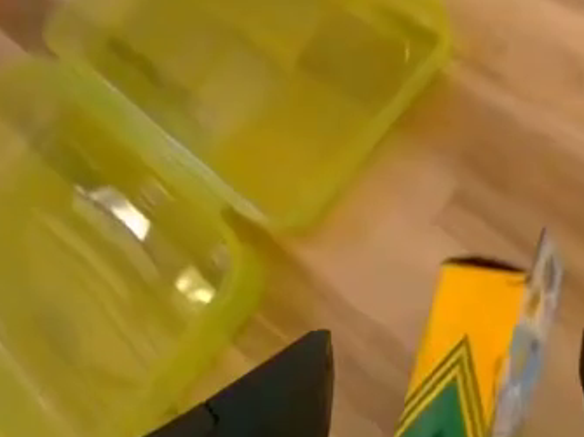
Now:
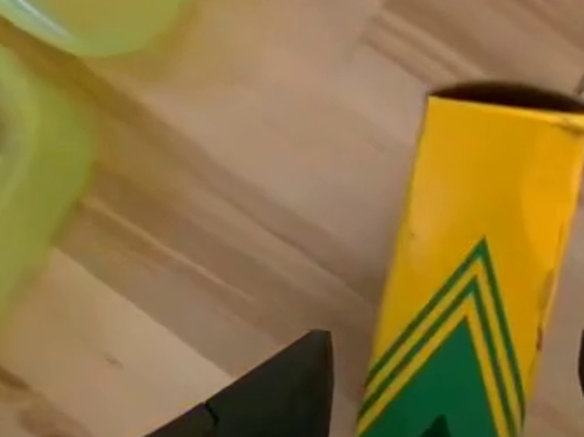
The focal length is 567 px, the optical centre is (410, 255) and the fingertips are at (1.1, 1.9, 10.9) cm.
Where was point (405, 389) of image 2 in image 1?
[418, 416]
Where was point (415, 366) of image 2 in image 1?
[424, 404]
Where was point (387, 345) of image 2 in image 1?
[410, 394]
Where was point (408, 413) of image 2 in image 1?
[420, 429]
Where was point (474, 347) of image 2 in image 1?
[458, 394]
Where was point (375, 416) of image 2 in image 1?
[402, 432]
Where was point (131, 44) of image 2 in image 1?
[298, 222]
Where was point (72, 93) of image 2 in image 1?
[261, 251]
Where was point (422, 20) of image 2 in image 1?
[472, 210]
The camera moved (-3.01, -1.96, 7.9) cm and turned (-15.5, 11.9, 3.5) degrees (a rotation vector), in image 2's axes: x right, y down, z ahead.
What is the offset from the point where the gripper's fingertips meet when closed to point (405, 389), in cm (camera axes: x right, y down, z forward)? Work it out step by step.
Match in image 1: (418, 416)
Lens distortion: small
Corrected for the turn = (418, 416) rotated by (15.5, -11.9, -3.5) degrees = (305, 262)
Shift in y = 262 - 389 = -127 px
Pixels from centre = 262 - 255 = 7 px
Depth = (focal length * move down - pixels from centre * move ahead) / shift = (567 * (-1.96) - 7 * 7.9) / (-127) = (-1111.32 - 55.3) / (-127) = -1166.62 / (-127) = 9.2 cm
Right of the camera = (x - centre x) * depth / focal length = (405 - 410) * 9.2 / 567 = -0.1 cm
Down from the camera = (y - centre y) * depth / focal length = (389 - 255) * 9.2 / 567 = 2.2 cm
From the fingertips = (right, down, depth) - fingertips = (-0.1, 2.2, 9.2) - (1.1, 1.9, 10.9) = (-1.2, 0.3, -1.7) cm
Between the fingers? yes
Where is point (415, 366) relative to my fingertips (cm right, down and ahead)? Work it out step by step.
Match in image 1: (424, 404)
Lens distortion: small
Corrected for the turn = (424, 404) rotated by (15.5, -11.9, -3.5) degrees = (310, 250)
Shift in y = 250 - 366 = -116 px
Pixels from centre = 250 - 255 = -5 px
Depth = (focal length * move down - pixels from centre * move ahead) / shift = (567 * (-1.96) - (-5) * 7.9) / (-116) = (-1111.32 - (-39.5)) / (-116) = -1071.82 / (-116) = 9.2 cm
Right of the camera = (x - centre x) * depth / focal length = (415 - 410) * 9.2 / 567 = 0.1 cm
Down from the camera = (y - centre y) * depth / focal length = (366 - 255) * 9.2 / 567 = 1.8 cm
From the fingertips = (right, down, depth) - fingertips = (0.1, 1.8, 9.2) - (1.1, 1.9, 10.9) = (-1.0, -0.1, -1.7) cm
Between the fingers? yes
